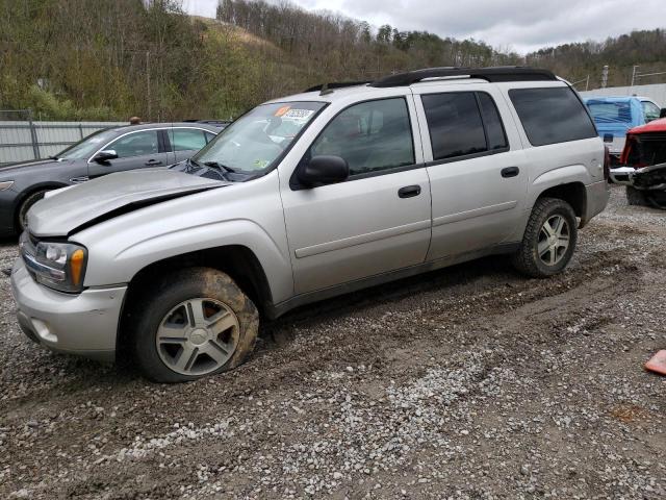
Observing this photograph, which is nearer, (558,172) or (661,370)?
(661,370)

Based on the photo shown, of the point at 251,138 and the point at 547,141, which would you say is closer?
the point at 251,138

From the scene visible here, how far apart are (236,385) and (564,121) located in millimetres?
3826

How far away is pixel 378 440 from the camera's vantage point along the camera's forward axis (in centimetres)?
262

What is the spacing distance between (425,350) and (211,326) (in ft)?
4.78

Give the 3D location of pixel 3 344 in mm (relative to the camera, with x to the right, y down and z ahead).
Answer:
(-2422, 693, 3766)

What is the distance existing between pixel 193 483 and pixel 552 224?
153 inches

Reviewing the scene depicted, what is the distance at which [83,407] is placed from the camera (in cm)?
294

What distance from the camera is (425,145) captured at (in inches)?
153

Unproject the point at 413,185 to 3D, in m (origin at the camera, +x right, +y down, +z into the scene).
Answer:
(0.59, -0.47, 3.76)

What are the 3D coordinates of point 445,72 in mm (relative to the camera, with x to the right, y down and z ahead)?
(930, -1462, 4219)

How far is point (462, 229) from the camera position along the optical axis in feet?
13.5

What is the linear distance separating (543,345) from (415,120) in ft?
6.17

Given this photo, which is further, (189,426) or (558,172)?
(558,172)

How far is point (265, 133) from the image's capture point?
3756 mm

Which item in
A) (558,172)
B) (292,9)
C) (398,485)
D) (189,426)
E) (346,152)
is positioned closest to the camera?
(398,485)

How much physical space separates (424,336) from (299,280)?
1.04 meters

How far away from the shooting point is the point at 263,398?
3.01 meters

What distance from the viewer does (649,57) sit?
45969mm

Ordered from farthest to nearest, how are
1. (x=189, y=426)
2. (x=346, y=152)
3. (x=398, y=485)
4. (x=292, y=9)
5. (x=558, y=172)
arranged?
(x=292, y=9) > (x=558, y=172) > (x=346, y=152) > (x=189, y=426) > (x=398, y=485)

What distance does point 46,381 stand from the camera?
3.22 meters

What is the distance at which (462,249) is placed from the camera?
14.0 feet

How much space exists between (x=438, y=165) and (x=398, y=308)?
47.9 inches
